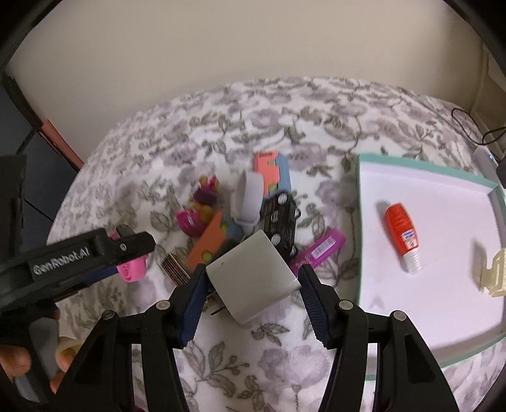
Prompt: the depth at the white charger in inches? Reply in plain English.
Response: The depth at the white charger is 4.0 inches.

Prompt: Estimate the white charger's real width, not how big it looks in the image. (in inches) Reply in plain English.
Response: The real-world width of the white charger is close to 1.6 inches.

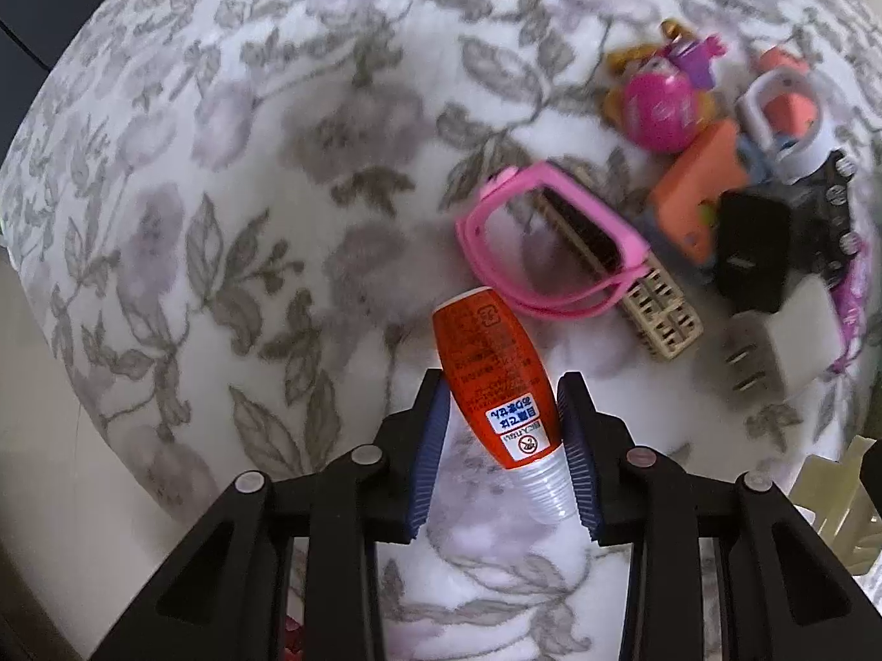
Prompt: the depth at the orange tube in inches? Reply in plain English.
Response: The depth at the orange tube is 4.3 inches.

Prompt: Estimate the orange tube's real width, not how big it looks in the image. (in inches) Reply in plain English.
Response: The real-world width of the orange tube is close to 1.0 inches.

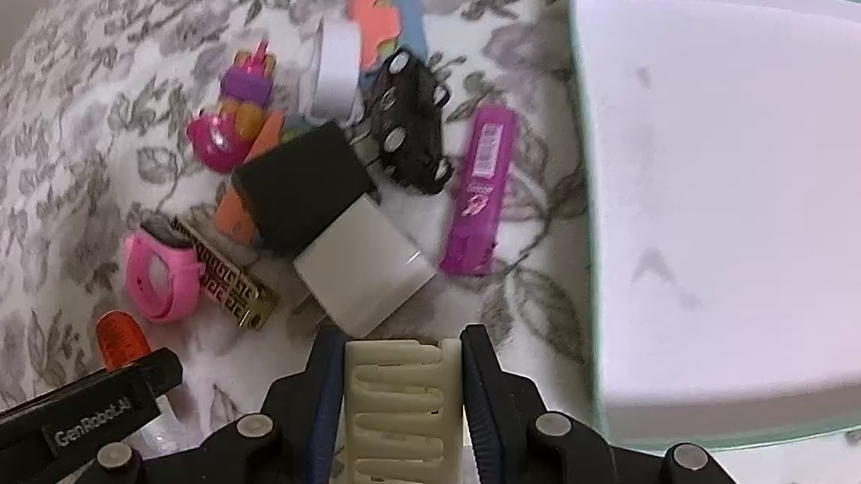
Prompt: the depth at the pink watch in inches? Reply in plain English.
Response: The depth at the pink watch is 9.4 inches.

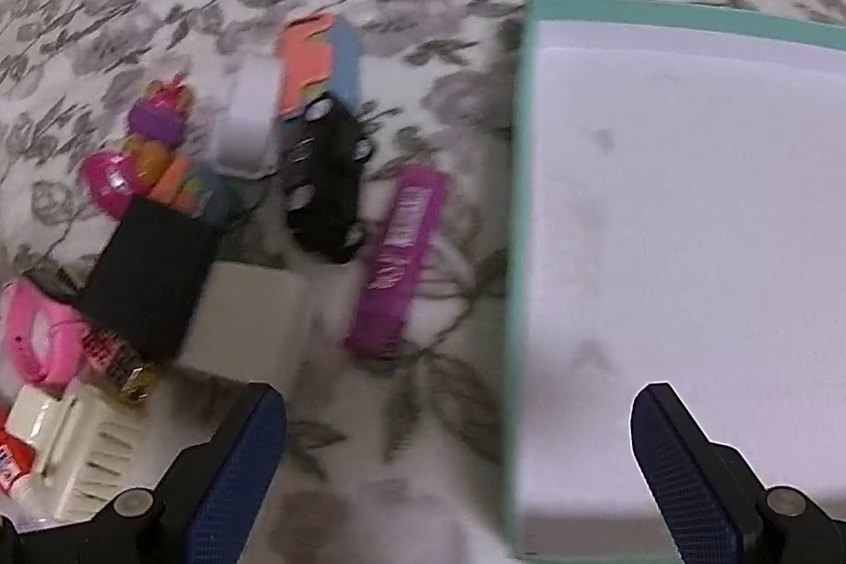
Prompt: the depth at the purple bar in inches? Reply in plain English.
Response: The depth at the purple bar is 8.0 inches.

